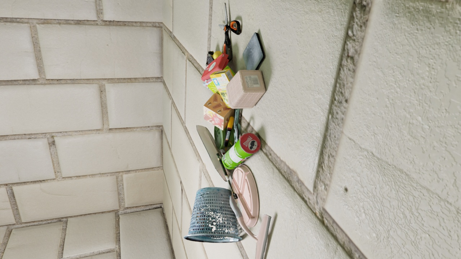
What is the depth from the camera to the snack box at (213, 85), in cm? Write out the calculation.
Edges: (209, 89), (232, 70)
Physical span across the line of sight ≈ 11.0 cm
Span in the image = √((232 - 209)² + (89 - 70)²) = 30 px
Focal length ≈ 330 px
Depth = focal length · physical span / span in the image = 330 · 11.0 / 30 = 121.0 cm
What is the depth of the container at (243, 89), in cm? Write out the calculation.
Edges: (226, 89), (266, 89)
Physical span across the line of sight ≈ 12.6 cm
Span in the image = 266 - 226 = 40 px
Depth = focal length · physical span / span in the image = 330 · 12.6 / 40 = 104.0 cm
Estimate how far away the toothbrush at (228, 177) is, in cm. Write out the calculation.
Edges: (219, 152), (237, 198)
Physical span across the line of sight ≈ 18.5 cm
Span in the image = √((237 - 219)² + (198 - 152)²) = 49 px
Depth = focal length · physical span / span in the image = 330 · 18.5 / 49 = 124.6 cm
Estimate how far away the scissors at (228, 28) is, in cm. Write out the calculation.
Edges: (224, 3), (231, 60)
Physical span across the line of sight ≈ 21.8 cm
Span in the image = √((231 - 224)² + (60 - 3)²) = 57 px
Depth = focal length · physical span / span in the image = 330 · 21.8 / 57 = 126.2 cm
